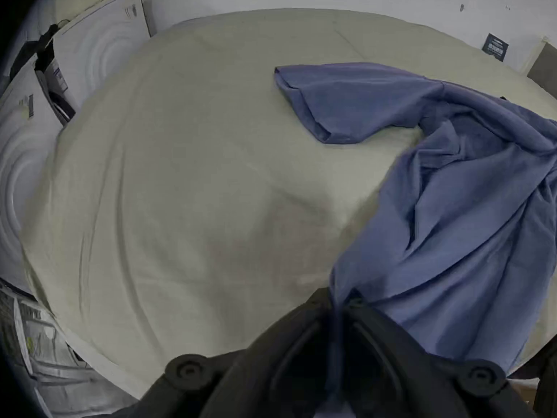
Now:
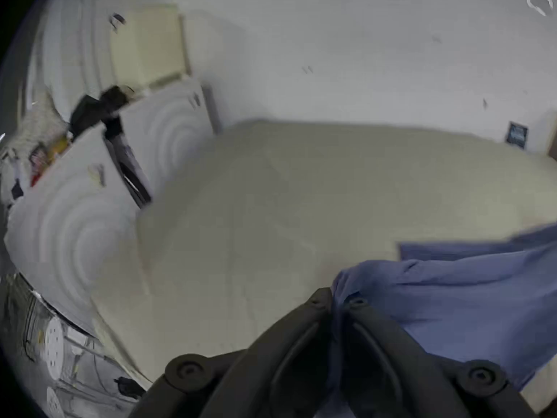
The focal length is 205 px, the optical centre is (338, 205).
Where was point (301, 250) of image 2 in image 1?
[206, 89]
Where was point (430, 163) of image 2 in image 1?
[394, 34]
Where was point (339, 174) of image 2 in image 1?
[277, 31]
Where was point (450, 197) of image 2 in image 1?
[418, 56]
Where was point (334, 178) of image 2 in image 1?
[269, 33]
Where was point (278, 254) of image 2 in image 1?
[176, 100]
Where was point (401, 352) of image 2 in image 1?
on the gripper
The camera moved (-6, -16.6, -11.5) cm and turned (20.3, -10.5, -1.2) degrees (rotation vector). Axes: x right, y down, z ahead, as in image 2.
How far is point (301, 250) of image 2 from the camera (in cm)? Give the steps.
Match in image 1: (206, 89)
Lens distortion: too large to triangulate
Depth ≈ 40.5 cm
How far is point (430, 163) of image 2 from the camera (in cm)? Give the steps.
Match in image 1: (394, 34)
Lens distortion: too large to triangulate
Depth ≈ 66.7 cm
